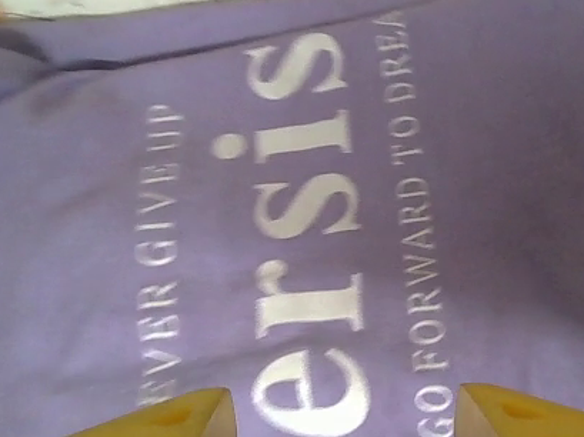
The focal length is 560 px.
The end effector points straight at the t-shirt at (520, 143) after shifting 57mm right and 13mm up.
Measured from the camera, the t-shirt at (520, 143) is 176mm away.
